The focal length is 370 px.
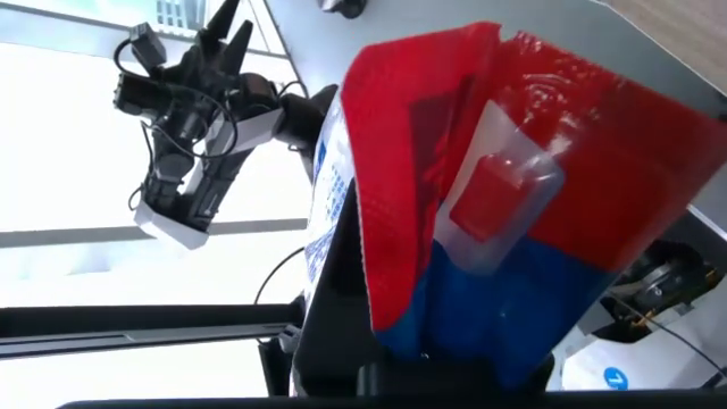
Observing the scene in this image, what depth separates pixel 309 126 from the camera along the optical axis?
65.0 centimetres

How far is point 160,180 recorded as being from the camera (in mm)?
642

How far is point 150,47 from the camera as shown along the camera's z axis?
19.82 inches

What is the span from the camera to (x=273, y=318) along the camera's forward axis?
1.370ft

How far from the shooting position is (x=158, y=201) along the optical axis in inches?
26.41

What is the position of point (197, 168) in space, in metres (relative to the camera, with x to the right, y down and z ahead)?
(-0.296, -0.057, 0.656)

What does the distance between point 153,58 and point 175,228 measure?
31.7 cm

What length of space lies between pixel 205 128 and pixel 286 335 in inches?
13.87

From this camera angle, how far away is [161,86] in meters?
0.532

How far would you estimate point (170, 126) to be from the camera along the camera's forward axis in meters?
0.570

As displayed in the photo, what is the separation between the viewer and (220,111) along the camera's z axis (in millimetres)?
570

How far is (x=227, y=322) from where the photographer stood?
1.301 feet

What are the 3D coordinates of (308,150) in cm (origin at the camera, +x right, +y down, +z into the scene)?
(-9.7, -9.0, 66.1)

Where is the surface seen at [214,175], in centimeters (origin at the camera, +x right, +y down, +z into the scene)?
(-26.5, -4.5, 65.4)
